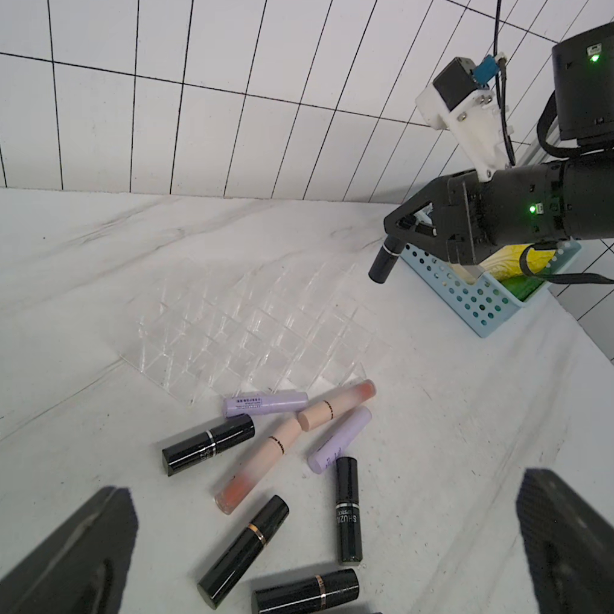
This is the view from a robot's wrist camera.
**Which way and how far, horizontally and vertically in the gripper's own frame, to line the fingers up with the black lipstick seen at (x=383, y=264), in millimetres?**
71 millimetres right, 70 millimetres down

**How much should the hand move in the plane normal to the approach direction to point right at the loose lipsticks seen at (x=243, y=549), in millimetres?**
43 millimetres left, 215 millimetres down

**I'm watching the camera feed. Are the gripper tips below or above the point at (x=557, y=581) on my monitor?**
above

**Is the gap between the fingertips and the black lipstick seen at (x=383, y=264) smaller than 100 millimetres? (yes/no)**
no

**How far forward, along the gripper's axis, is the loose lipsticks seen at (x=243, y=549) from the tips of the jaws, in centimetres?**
11.5 centimetres

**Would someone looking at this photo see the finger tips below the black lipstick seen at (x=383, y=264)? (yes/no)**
yes

